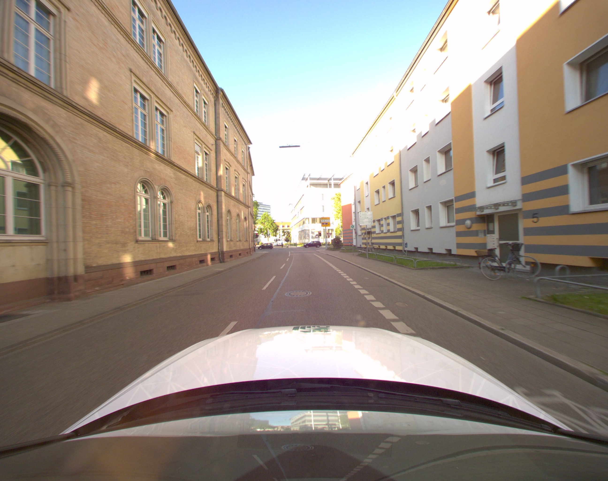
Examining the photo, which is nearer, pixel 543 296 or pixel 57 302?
pixel 543 296

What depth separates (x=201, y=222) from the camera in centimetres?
1581

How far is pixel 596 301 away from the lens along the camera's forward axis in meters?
4.29

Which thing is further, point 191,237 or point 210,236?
point 210,236

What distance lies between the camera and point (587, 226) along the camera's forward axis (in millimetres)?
5916

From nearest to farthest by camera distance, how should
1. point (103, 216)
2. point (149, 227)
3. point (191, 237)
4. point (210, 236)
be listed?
point (103, 216) < point (149, 227) < point (191, 237) < point (210, 236)

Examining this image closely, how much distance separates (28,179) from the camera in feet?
20.3

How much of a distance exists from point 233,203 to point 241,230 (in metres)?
3.66

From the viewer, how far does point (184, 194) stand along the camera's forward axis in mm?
13480

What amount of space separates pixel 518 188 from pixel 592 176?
171 cm

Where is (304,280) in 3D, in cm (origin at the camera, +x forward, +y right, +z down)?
(881, -15, 156)

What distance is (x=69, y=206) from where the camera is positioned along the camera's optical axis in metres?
6.75

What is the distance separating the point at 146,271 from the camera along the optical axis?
1016 cm

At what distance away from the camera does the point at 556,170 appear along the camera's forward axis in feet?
21.7

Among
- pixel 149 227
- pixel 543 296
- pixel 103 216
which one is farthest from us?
pixel 149 227

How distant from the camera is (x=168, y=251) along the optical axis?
11.7m

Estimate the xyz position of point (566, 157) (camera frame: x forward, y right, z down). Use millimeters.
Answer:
(6374, 7227, -2246)

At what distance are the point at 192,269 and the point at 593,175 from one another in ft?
58.9

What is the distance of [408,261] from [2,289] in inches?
571

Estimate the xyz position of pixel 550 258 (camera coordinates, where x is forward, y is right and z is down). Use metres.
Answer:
(6.86, 7.31, 0.57)

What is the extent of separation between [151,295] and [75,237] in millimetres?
2741

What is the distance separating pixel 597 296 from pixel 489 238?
18.2ft

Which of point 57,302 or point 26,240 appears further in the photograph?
point 57,302
